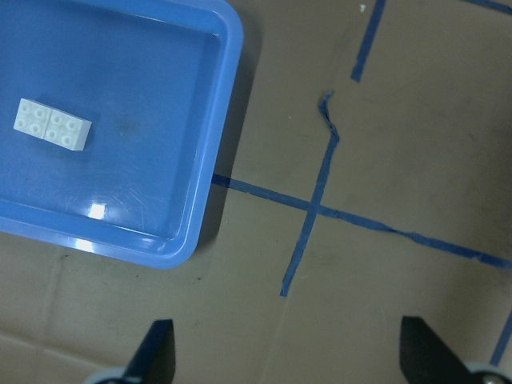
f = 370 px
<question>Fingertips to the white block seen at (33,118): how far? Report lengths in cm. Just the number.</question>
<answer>34.0</answer>
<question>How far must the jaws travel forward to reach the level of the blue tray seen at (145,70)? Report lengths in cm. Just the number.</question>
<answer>23.4</answer>
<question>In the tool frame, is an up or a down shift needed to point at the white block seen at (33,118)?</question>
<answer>up</answer>
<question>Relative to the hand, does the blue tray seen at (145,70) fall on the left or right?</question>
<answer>left</answer>
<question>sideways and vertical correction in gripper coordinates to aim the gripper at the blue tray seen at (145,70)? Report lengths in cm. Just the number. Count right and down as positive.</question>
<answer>(-12.6, -15.6)</answer>
